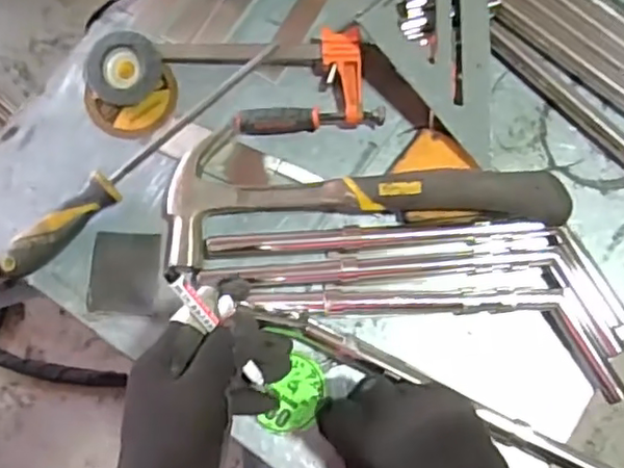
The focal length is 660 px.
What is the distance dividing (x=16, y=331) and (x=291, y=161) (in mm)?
1086

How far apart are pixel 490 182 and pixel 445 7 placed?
16.8 centimetres

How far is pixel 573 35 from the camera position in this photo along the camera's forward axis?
62.0 centimetres

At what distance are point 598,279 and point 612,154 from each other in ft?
0.392

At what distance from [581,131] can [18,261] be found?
506 mm

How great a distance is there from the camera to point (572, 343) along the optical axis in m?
0.543

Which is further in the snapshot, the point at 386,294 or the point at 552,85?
the point at 552,85

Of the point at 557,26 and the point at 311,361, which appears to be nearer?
the point at 311,361

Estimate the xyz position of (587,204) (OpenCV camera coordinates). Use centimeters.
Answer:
(24.4, -2.6, 58.7)

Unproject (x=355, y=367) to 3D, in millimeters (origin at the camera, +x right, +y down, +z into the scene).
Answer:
(35, 108, 532)

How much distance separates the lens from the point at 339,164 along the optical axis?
0.590 meters

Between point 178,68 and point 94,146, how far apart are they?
104mm

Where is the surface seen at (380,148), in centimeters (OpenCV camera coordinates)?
(6.2, -7.7, 59.8)

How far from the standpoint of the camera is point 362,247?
55.7 centimetres

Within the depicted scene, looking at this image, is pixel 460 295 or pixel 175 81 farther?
pixel 175 81

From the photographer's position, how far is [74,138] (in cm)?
60.0

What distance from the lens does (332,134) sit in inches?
23.62

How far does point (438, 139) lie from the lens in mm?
583

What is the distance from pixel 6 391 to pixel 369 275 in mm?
1143

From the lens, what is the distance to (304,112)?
0.583 metres

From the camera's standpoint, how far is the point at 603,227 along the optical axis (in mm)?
585
